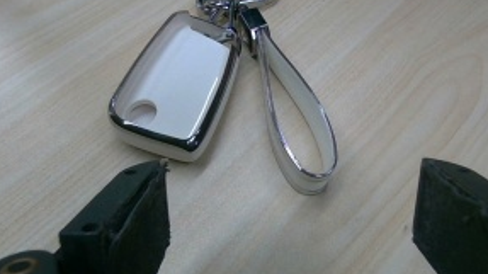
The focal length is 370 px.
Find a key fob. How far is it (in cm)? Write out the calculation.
Pixel: (169, 99)
Endpoints: (131, 67), (222, 105)
Span in pixels = √((222 − 131)² + (105 − 67)²) = 99 px
Actual span ≈ 4.1 cm
Depth = focal length × actual span / span in pixels = 370 × 4.1 / 99 = 15.3 cm
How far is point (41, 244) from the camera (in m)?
0.13
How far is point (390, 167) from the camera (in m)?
0.15
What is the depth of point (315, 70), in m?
0.17
